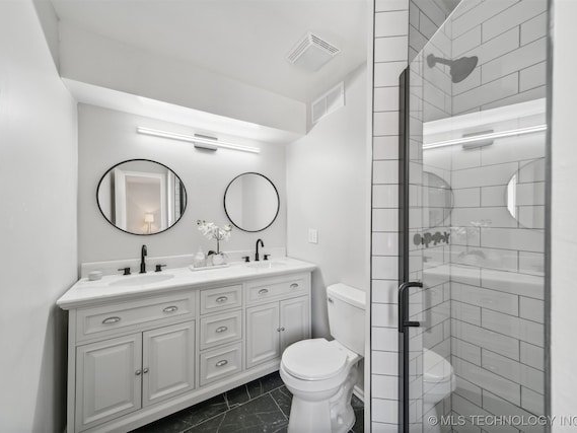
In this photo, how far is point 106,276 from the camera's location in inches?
69.4

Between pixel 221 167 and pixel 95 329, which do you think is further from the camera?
pixel 221 167

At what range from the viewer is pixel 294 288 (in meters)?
2.04

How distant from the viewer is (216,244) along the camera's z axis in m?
2.23

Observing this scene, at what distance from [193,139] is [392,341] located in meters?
2.05

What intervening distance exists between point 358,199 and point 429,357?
3.47 feet

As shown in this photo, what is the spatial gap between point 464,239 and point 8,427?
151cm

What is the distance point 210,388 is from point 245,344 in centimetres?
34

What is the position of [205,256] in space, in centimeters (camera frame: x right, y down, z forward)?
(-74, 35, 215)

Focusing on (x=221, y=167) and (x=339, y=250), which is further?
(x=221, y=167)

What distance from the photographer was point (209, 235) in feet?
7.03

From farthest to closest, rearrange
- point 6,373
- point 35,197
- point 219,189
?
1. point 219,189
2. point 35,197
3. point 6,373

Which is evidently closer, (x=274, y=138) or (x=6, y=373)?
(x=6, y=373)

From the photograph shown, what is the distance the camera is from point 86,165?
1.74 metres

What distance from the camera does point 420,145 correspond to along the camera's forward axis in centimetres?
96

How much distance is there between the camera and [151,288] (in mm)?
1473

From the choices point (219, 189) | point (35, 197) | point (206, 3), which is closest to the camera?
point (35, 197)

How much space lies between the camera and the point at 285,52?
1.66 metres

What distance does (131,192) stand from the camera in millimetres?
1913

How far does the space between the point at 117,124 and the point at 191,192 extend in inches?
28.3

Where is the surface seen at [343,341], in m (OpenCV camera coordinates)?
(0.37, 0.84, 1.63)

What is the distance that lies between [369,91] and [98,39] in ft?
5.46

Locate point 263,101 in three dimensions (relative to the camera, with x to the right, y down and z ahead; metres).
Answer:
(-0.22, -0.98, 2.07)
